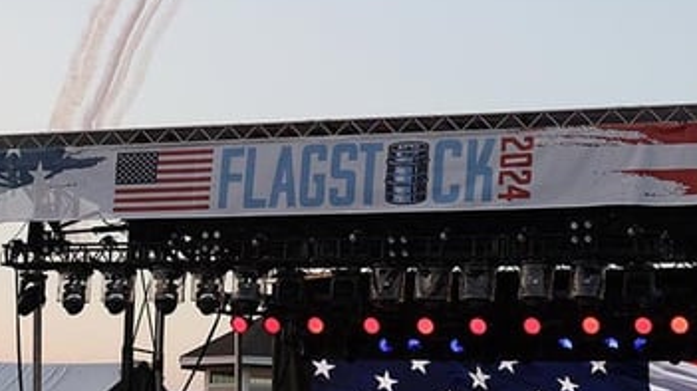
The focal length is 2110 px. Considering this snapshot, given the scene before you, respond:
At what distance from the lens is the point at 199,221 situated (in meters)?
22.6

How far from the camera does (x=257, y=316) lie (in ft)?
82.9

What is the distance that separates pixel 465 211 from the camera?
67.4 feet

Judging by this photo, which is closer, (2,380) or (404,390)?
(404,390)

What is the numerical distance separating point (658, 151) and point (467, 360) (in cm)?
721

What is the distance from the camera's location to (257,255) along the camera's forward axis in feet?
73.8

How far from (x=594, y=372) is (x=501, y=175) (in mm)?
6323

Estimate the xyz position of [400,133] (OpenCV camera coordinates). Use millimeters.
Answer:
(501, -597, 20611)

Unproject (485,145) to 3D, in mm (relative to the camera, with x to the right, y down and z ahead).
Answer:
(1307, -472, 20240)

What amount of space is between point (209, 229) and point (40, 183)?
1.96 metres

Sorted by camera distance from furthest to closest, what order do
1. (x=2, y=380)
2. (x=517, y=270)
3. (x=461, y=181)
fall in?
(x=2, y=380) > (x=517, y=270) > (x=461, y=181)

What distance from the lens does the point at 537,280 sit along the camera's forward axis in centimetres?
2165

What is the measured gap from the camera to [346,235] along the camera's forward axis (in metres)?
22.4

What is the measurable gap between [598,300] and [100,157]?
5.33 m

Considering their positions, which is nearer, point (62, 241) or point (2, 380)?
point (62, 241)

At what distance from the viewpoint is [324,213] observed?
20.7 meters

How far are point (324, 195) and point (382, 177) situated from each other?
0.60 m

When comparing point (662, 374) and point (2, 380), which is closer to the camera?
point (662, 374)

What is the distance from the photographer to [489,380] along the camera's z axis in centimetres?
2624

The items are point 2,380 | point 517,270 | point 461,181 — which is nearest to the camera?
point 461,181

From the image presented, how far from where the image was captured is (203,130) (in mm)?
21307

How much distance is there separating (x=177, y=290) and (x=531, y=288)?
12.9ft

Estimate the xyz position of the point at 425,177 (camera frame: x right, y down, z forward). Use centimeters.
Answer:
(75, -17, 2041)
